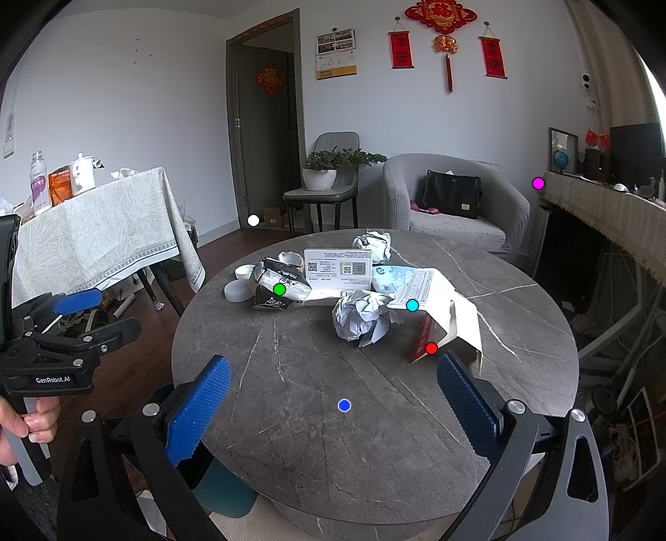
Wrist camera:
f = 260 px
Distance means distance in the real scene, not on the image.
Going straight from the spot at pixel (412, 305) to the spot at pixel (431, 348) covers 3.9cm.
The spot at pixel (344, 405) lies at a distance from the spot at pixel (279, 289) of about 12.8cm.
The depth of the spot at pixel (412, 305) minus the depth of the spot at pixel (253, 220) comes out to -238.2cm.
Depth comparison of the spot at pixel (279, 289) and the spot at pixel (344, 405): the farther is the spot at pixel (279, 289).
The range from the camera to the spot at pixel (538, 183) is 115.9cm.
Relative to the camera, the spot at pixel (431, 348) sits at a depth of 18.2cm.
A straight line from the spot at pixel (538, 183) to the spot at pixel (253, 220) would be 257.6cm long.
